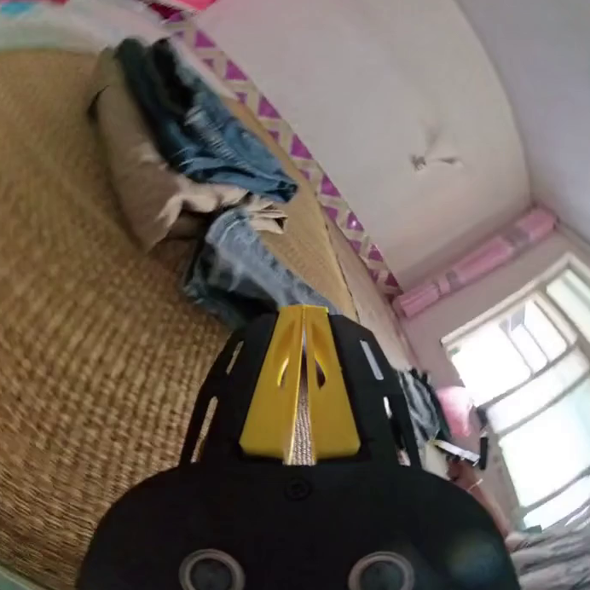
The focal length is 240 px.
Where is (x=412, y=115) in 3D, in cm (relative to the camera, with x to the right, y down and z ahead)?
(122.7, -193.8, 196.4)

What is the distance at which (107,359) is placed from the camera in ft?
0.68

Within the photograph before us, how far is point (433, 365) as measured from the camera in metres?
2.63

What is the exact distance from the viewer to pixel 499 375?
2.17m

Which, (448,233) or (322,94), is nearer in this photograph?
(322,94)

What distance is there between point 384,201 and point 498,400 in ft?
9.04

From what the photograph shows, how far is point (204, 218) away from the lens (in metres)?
0.41

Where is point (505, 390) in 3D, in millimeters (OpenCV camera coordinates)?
(2471, 1110, 2009)

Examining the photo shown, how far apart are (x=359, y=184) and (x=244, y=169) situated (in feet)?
7.94

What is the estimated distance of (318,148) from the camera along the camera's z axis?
87.67 inches

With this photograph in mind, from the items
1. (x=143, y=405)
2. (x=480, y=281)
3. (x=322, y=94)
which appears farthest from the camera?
(x=480, y=281)

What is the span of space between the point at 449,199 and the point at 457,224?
1.395 feet

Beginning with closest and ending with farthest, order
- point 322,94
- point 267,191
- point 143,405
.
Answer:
point 143,405 < point 267,191 < point 322,94

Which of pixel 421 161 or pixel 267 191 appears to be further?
pixel 421 161

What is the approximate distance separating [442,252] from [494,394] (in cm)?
208.4

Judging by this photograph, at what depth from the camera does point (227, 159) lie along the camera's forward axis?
1.365ft

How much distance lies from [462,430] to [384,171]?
2.74 metres

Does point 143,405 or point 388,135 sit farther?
point 388,135

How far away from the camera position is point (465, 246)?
9.981 feet

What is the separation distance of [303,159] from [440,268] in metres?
2.55

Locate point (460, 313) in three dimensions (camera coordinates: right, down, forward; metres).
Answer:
(2.240, 0.231, 2.773)

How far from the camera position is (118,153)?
303 millimetres

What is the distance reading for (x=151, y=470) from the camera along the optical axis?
0.561 ft
